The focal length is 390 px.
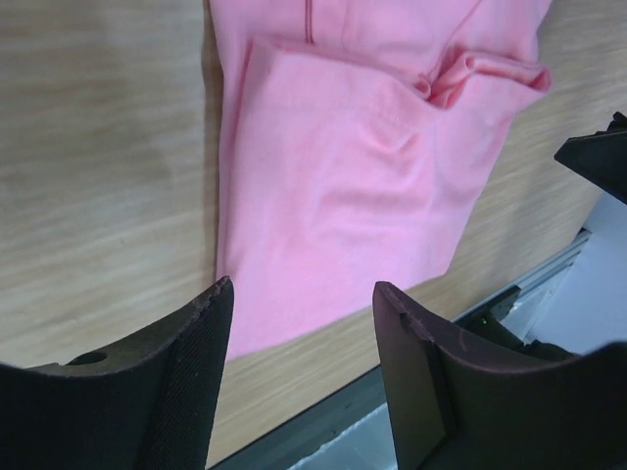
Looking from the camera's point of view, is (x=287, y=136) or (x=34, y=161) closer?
(x=34, y=161)

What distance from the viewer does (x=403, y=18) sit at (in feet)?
0.56

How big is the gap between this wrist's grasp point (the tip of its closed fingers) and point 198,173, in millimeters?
76

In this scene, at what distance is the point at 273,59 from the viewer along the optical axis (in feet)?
0.47

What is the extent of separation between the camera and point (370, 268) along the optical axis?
0.28m

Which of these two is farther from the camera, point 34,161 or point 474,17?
point 474,17

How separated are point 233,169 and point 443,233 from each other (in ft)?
0.66

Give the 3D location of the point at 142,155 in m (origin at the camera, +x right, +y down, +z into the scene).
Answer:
(-0.072, -0.034, 0.160)

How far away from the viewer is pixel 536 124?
338mm

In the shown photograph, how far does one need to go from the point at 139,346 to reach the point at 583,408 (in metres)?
0.08

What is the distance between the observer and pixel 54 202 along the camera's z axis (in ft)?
0.49

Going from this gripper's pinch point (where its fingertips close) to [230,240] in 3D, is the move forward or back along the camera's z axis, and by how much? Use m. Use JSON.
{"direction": "forward", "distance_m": 0.048}

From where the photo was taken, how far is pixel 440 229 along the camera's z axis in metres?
0.31

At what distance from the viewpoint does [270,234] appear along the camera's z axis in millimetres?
208

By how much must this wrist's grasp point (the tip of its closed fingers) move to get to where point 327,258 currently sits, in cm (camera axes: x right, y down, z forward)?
(1.2, -0.4, 9.8)

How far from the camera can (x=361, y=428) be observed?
537 mm

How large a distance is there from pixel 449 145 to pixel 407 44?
94 mm

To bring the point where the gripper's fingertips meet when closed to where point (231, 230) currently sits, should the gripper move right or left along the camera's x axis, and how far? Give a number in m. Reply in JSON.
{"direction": "left", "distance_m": 0.038}

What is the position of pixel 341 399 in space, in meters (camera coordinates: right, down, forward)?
(0.031, 0.184, 0.436)

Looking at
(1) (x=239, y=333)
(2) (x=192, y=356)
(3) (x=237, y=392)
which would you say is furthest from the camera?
(3) (x=237, y=392)

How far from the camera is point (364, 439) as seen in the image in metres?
0.57

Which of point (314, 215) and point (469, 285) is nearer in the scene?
point (314, 215)

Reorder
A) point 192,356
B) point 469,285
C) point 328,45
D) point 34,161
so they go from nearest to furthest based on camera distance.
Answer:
point 192,356, point 34,161, point 328,45, point 469,285

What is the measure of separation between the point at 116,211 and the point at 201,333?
3.67 inches

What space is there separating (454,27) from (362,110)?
6.8 centimetres

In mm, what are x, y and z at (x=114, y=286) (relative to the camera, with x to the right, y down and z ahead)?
(-98, 24, 187)

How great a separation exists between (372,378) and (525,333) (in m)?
0.52
